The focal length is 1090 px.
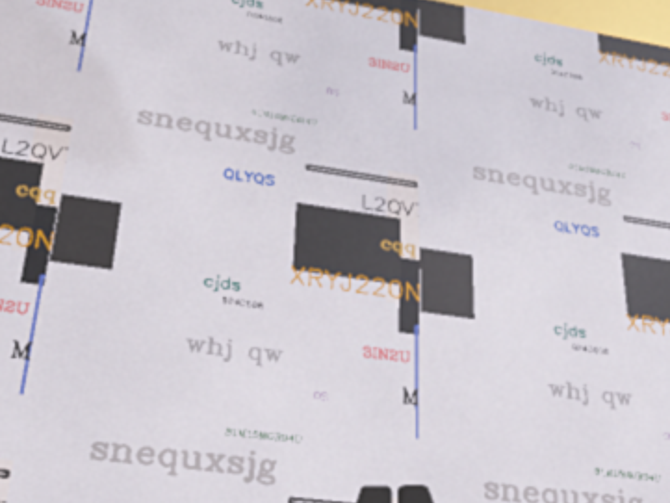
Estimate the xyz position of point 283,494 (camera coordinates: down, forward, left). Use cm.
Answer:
(4.8, 21.5, 1.0)

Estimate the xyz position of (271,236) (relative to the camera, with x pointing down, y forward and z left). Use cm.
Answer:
(-0.3, 24.4, 1.4)

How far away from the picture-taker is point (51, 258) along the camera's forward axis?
229mm

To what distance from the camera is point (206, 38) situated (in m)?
0.268

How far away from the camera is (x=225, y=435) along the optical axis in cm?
21.8

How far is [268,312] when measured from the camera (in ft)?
0.768

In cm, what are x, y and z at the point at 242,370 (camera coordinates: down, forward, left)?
(2.5, 22.6, 1.9)

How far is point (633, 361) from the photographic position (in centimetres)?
24.9

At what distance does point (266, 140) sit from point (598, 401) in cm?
9.7

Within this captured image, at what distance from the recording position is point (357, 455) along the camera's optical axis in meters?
0.222

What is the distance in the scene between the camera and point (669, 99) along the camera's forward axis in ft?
0.964

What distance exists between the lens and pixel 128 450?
212mm

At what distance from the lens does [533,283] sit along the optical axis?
0.254 m
